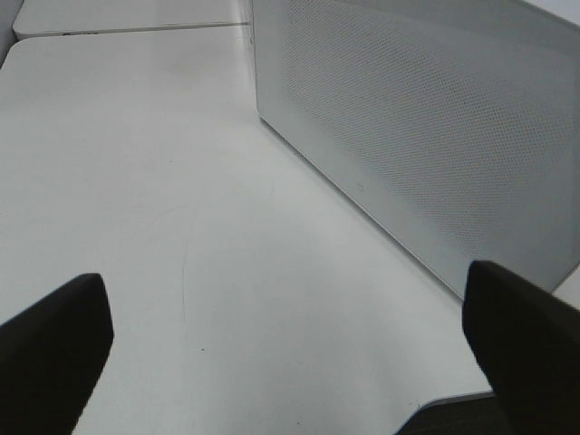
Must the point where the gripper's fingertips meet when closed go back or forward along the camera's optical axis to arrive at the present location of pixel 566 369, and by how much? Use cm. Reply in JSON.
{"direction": "back", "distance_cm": 3.9}

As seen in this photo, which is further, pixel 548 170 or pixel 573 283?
pixel 573 283

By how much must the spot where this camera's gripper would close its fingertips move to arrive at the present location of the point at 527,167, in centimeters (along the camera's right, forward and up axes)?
(14.3, 14.8, 5.0)

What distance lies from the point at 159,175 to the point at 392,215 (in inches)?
9.85

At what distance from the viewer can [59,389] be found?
0.097 metres

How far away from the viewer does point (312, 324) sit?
14.89 inches

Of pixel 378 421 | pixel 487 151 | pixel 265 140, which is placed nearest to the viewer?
pixel 487 151

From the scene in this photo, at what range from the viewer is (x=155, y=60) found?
624 millimetres

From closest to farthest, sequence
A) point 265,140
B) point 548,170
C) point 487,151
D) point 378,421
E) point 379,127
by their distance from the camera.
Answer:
point 548,170
point 487,151
point 378,421
point 379,127
point 265,140

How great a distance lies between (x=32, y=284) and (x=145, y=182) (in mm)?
142

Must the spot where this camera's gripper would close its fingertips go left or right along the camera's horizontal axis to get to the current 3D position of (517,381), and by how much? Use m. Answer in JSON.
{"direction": "right", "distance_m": 0.050}

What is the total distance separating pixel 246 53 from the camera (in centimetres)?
64.0

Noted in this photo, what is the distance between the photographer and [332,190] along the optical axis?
0.474m

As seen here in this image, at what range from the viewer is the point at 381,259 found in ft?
1.378

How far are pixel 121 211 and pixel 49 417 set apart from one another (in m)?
0.381

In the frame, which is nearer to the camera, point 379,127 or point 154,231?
point 379,127

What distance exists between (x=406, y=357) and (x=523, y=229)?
0.460 feet

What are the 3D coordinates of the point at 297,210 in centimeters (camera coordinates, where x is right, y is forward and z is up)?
(0.9, 45.7, -1.3)

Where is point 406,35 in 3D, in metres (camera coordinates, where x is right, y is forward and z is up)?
(0.079, 0.300, 0.108)

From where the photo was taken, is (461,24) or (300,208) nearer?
(461,24)

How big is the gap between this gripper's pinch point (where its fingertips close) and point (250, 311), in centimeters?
27.5

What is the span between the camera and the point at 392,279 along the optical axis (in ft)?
1.335

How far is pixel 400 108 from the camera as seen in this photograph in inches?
13.21

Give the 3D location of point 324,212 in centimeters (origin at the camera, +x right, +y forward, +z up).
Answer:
(3.7, 45.5, -1.5)

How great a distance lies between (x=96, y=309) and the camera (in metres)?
0.113

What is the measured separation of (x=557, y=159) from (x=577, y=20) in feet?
0.245

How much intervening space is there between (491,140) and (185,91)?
1.346 feet
